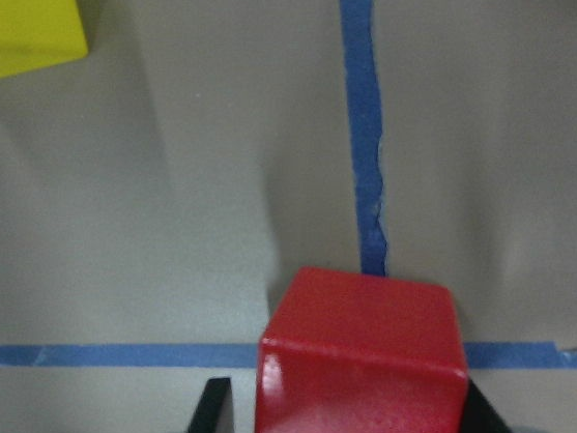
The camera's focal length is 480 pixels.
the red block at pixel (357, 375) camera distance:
11 cm
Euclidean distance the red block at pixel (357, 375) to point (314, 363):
1 cm
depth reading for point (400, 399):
11 cm
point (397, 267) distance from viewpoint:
15 cm
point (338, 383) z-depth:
12 cm
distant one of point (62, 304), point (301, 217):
Point (62, 304)
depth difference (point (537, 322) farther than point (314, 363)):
3 cm
